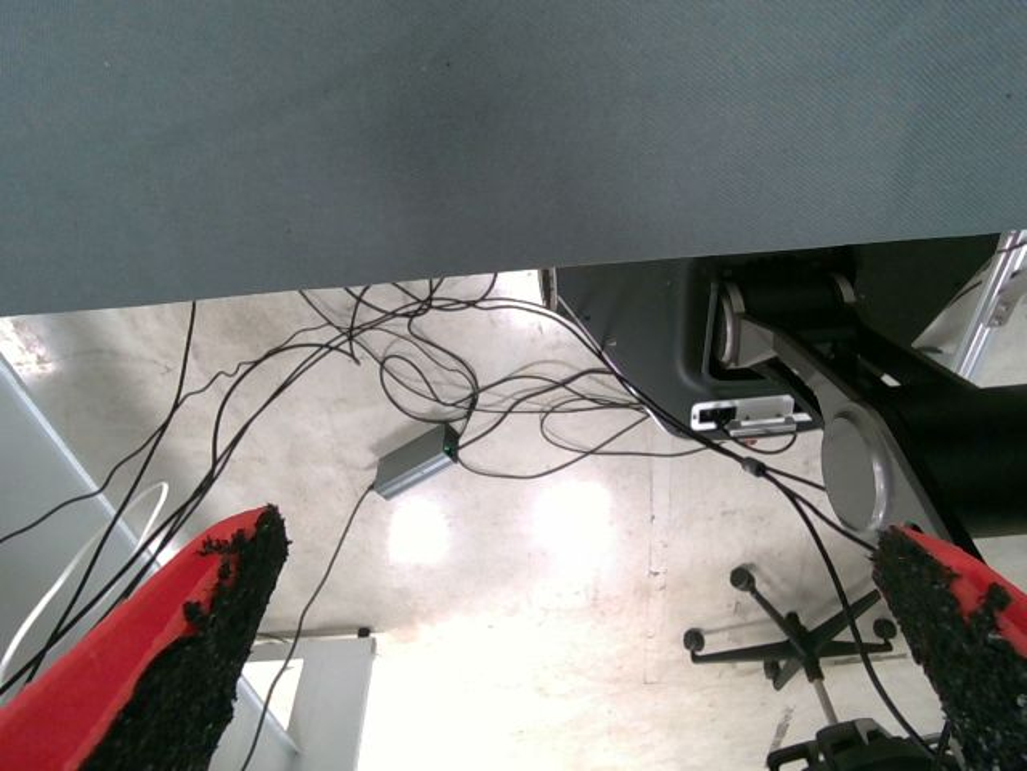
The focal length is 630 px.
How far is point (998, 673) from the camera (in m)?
0.073
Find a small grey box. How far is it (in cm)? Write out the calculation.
Location: (429, 453)
Opposite edges: (375, 483), (458, 438)
Apparent size = sqrt((458 - 375)^2 + (483 - 438)^2) = 94 px
Physical size: about 21.4 cm
Depth = focal length * physical size / apparent size = 630 * 21.4 / 94 = 143.4 cm
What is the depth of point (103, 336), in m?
1.238
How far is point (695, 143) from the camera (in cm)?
18.1
